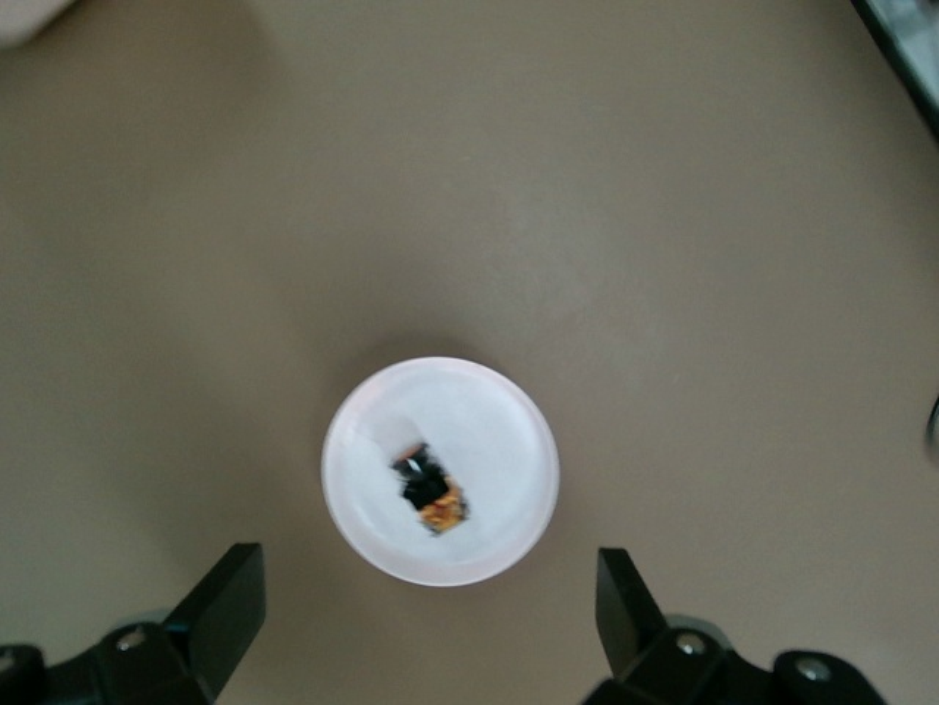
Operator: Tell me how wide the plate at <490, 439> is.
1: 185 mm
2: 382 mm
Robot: 1
